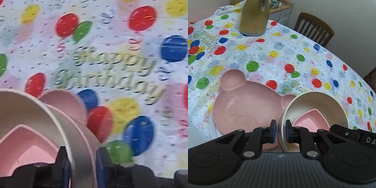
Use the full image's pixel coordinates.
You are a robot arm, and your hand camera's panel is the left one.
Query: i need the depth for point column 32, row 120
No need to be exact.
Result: Looks like 18 cm.
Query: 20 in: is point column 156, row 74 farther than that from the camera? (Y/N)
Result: N
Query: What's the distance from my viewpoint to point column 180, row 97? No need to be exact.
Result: It's 32 cm away.
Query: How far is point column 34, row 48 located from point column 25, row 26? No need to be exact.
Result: 6 cm or so.
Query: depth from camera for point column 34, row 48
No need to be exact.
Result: Maybe 44 cm.
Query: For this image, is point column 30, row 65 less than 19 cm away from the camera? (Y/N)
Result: N
